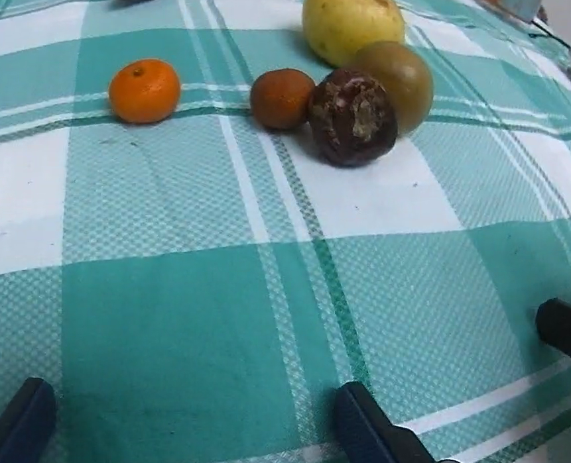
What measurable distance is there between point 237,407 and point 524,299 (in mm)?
136

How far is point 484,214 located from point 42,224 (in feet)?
0.648

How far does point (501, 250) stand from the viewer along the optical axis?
17.6cm

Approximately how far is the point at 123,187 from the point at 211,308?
0.203 ft

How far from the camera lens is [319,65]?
0.784 ft

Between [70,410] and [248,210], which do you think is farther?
[248,210]

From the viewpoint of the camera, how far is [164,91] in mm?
167

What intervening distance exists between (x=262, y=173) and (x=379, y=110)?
58 mm

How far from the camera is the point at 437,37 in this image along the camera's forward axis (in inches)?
12.83

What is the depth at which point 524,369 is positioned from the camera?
0.140m

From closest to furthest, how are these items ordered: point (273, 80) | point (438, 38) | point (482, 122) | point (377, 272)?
1. point (377, 272)
2. point (273, 80)
3. point (482, 122)
4. point (438, 38)

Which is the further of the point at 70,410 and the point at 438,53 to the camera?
the point at 438,53

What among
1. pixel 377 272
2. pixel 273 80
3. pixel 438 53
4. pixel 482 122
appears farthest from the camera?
pixel 438 53

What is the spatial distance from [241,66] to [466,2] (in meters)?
0.439

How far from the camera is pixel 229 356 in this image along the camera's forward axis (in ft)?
0.392

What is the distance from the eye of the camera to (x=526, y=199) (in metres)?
0.207

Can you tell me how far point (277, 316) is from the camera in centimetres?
13.1

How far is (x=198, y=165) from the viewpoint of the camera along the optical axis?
0.166 metres

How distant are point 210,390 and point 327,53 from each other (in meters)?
0.200

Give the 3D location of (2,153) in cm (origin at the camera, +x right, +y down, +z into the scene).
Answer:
(-12.5, -4.0, 15.2)

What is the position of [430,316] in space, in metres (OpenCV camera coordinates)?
(0.055, 0.030, 0.145)

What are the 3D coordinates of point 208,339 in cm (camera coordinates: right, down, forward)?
(-2.3, 3.3, 12.1)
